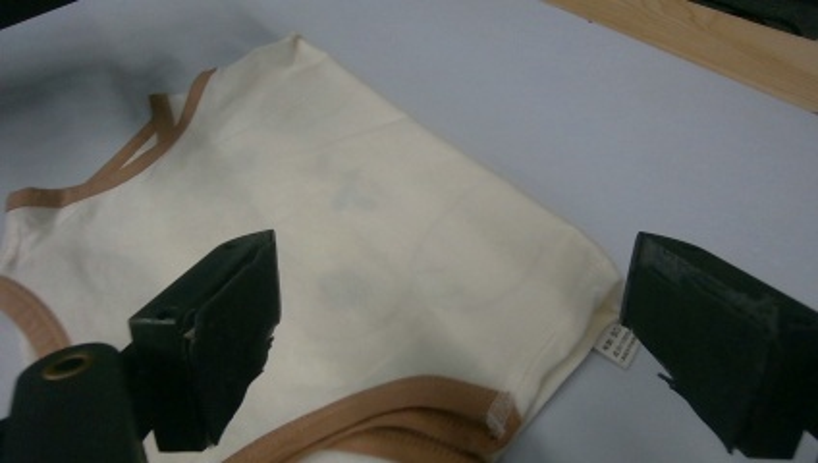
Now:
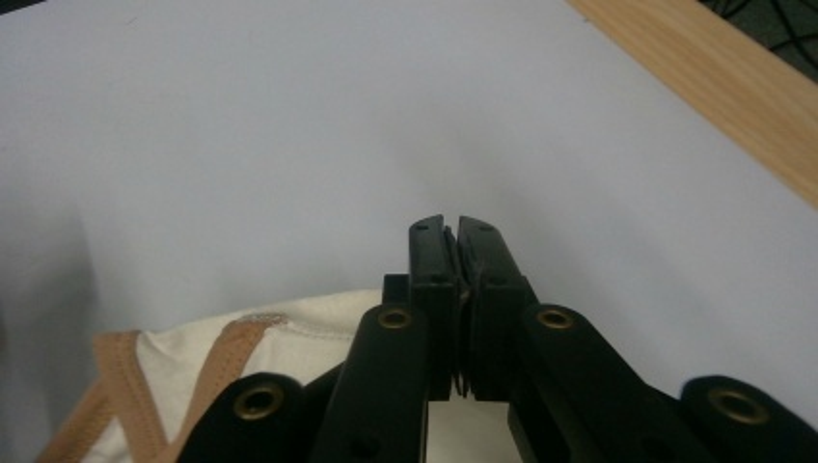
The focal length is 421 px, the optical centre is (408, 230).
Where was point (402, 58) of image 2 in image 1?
out of view
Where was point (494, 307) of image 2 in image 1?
on the gripper
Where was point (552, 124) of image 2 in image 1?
out of view
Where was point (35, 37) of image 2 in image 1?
[63, 21]
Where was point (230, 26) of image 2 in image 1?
out of view
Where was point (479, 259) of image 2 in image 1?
on the gripper
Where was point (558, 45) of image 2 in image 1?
out of view
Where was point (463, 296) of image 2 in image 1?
on the gripper
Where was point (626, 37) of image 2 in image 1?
out of view
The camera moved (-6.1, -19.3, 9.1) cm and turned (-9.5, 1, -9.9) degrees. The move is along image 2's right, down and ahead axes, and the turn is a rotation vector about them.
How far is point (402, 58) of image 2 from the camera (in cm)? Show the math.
Match in image 1: out of view, so can't triangulate
Depth ≈ 23.5 cm
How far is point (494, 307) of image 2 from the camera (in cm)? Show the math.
Match in image 1: it moves with the camera, so can't triangulate
Depth ≈ 7.9 cm
